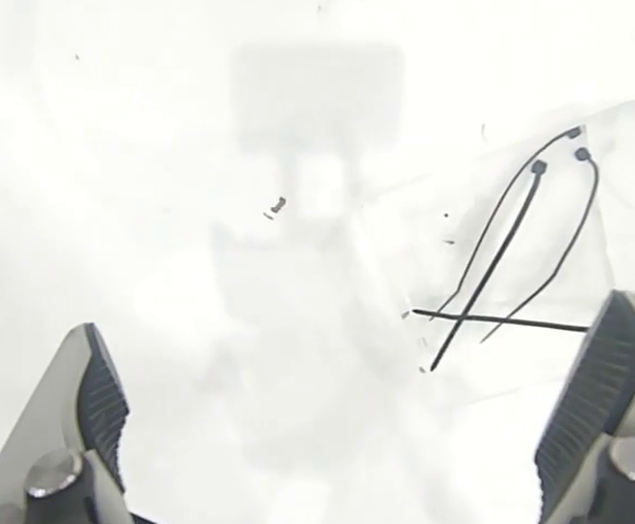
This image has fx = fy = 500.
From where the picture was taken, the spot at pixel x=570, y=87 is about eighteen centimetres away.
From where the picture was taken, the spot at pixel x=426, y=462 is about twenty-four centimetres away.
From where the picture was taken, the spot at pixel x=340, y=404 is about twenty-four centimetres away.
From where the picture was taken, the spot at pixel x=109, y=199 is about twenty-two centimetres away.
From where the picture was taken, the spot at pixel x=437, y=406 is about twenty-three centimetres away.
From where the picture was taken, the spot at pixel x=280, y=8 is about nineteen centimetres away.
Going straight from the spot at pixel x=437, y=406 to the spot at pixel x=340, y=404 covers five centimetres.
